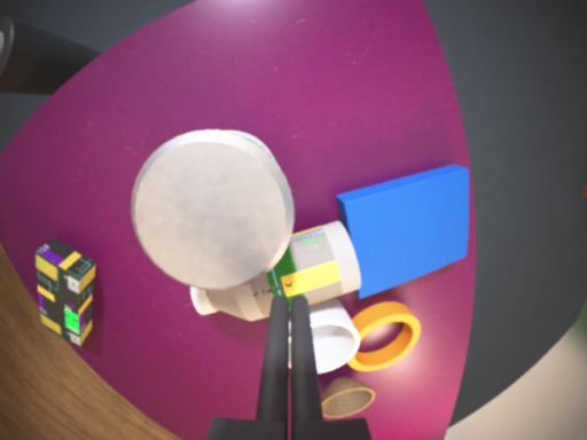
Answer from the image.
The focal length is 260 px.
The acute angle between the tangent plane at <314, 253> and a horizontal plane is 48 deg.
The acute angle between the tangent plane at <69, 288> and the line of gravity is 90 deg.
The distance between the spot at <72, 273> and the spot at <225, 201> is 8 inches.
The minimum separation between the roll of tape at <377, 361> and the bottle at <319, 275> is 3 inches.
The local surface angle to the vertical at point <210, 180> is 90 deg.
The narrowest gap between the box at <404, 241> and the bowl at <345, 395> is 6 inches.
